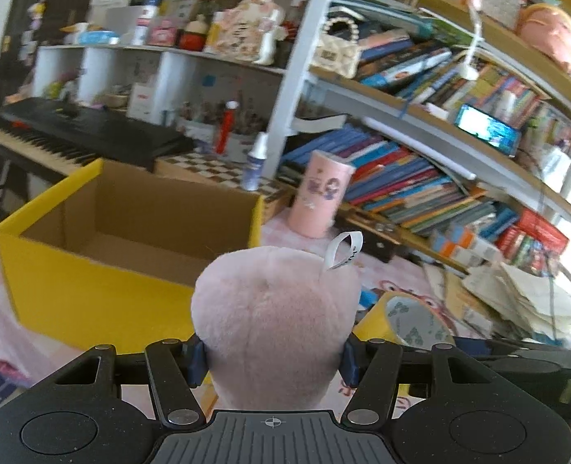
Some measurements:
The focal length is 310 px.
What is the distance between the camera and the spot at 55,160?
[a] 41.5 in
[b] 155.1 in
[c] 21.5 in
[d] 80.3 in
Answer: [c]
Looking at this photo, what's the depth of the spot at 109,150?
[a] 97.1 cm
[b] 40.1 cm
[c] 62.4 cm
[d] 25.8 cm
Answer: [c]
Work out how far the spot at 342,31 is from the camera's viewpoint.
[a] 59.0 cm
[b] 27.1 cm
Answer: [a]
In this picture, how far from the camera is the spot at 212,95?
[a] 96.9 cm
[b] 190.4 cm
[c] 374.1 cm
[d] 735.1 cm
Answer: [a]
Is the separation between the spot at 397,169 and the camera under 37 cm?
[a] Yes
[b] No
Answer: [b]
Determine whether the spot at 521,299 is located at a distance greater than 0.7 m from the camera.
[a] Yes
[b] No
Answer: [b]
